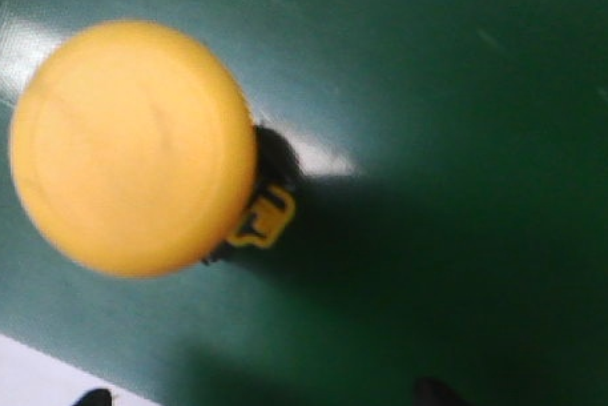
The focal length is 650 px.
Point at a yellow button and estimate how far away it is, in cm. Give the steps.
Location: (135, 152)
Edge pixels: (45, 62), (223, 240)
Span in the image = sqrt((223 - 45)^2 + (240 - 62)^2) = 252 px
True span: about 3.5 cm
Distance = focal length * true span / span in the image = 650 * 3.5 / 252 = 9.0 cm
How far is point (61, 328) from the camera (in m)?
0.180
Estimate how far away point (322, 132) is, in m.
0.170
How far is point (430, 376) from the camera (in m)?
0.172
